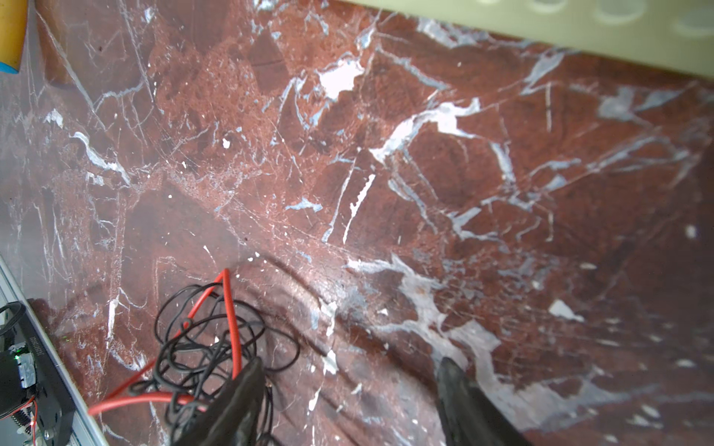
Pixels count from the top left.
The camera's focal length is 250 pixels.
The distance between the camera and the surface at <370, 272> comes out to 4.4 inches.
The nearer to the camera, of the surface at <77, 189> and the surface at <540, 396>, is the surface at <540, 396>.
The image puts the surface at <135, 286> at a depth of 8.0 inches.
